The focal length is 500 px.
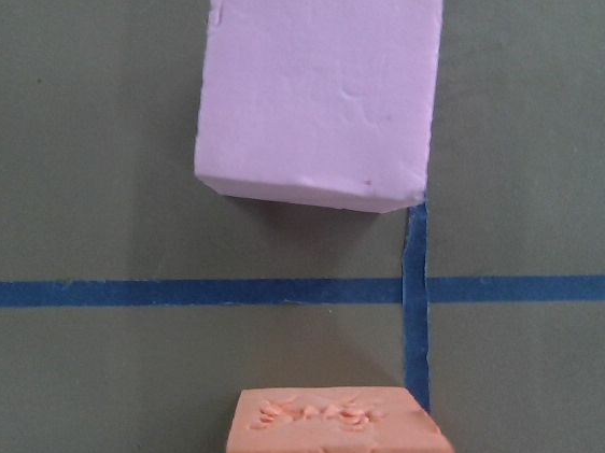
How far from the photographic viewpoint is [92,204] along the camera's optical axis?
185mm

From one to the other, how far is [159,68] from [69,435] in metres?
0.140

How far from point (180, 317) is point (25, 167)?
8.1cm

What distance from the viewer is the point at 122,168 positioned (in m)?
0.186

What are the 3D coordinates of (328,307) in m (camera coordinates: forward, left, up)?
(0.188, -0.010, -0.030)

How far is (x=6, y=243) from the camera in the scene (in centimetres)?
18.3

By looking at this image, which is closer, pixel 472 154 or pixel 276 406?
pixel 276 406

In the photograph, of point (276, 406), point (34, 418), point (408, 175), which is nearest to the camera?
point (408, 175)

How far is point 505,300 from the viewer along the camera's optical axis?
19.1 centimetres

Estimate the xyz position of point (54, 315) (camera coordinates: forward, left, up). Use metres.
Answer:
(0.182, 0.092, -0.033)

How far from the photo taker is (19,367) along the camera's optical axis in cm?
18.1

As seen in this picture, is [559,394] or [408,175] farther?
[559,394]

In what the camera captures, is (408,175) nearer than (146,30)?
Yes

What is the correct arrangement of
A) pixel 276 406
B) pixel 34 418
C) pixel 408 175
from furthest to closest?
pixel 34 418, pixel 276 406, pixel 408 175

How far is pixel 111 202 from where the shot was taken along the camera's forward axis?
0.607 ft

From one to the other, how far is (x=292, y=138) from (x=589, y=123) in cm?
13.0

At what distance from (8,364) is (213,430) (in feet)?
0.262

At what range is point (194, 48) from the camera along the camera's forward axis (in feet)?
0.617

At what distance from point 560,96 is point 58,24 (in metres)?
0.193

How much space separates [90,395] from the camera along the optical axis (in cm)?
18.2

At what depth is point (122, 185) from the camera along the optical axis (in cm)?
18.5

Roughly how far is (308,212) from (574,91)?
11.2cm

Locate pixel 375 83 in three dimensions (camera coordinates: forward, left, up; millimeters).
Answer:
(133, -19, 38)
